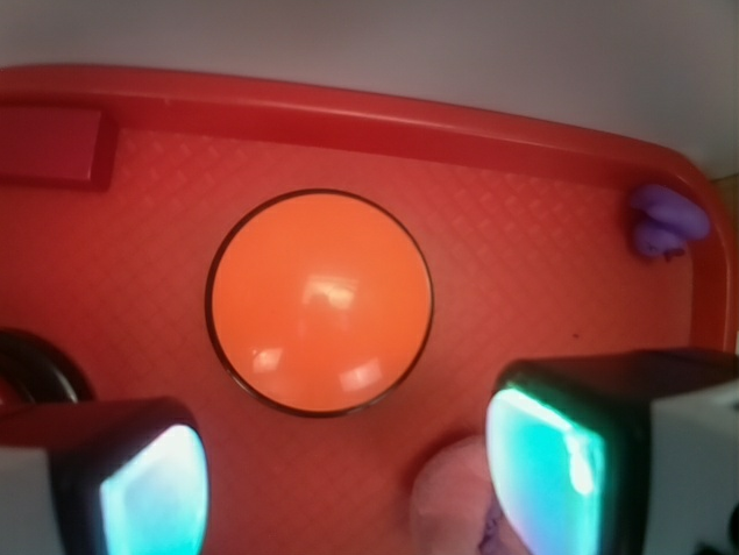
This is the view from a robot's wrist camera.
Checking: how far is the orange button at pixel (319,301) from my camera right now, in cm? 12.2 centimetres
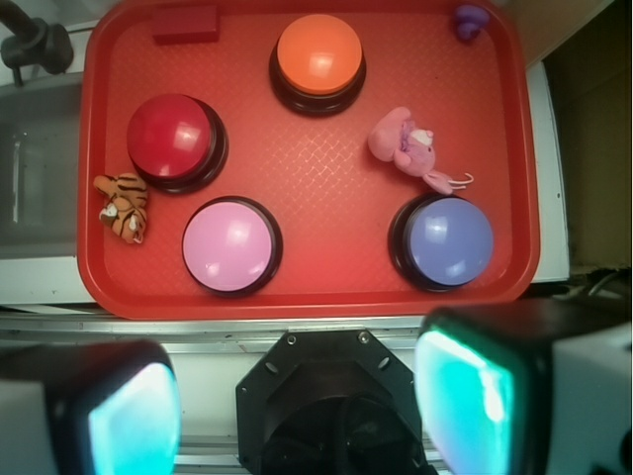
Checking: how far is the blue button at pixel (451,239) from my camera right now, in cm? 25.9 centimetres
